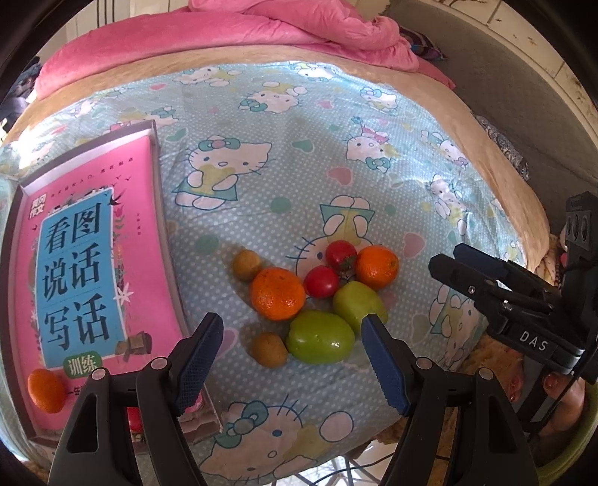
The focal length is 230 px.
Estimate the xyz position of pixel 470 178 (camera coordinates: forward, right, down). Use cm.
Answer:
(35.3, 36.2, -16.1)

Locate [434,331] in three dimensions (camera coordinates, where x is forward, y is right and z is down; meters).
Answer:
(0.196, 0.143, 0.077)

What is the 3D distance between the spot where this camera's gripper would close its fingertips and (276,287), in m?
0.04

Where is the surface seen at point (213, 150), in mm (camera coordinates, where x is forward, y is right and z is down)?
(235, -93, -122)

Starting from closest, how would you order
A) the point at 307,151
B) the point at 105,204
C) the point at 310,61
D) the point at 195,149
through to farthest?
the point at 105,204 < the point at 195,149 < the point at 307,151 < the point at 310,61

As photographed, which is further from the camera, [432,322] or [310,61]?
[310,61]

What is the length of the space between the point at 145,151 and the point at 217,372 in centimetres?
23.6

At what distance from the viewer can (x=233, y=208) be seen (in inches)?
8.23

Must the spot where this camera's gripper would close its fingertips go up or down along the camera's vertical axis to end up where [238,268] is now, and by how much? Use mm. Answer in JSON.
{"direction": "up", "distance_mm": 25}

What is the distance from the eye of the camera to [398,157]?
0.31 meters

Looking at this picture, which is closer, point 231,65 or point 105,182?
point 105,182

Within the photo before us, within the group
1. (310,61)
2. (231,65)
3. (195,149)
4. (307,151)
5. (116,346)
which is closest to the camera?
(116,346)

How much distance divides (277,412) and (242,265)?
11.9 centimetres

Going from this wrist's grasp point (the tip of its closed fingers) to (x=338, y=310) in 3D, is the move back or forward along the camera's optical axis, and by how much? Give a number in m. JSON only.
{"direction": "forward", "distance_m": 0.049}

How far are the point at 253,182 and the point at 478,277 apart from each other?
0.22 metres

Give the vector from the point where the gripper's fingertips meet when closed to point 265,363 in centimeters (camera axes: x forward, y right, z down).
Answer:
(2.2, -2.1, 4.2)

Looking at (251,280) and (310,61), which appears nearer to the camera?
(251,280)

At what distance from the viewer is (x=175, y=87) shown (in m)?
0.28

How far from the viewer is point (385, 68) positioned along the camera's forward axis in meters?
0.61

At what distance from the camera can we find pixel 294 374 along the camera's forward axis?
165mm

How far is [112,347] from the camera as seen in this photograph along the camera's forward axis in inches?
5.05

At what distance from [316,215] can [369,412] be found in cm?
19.6

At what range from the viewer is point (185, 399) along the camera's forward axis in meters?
0.06

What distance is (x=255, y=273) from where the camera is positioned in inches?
7.02

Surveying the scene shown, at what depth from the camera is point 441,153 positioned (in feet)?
1.22

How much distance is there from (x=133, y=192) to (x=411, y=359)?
253 millimetres

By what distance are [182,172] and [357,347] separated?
0.791ft
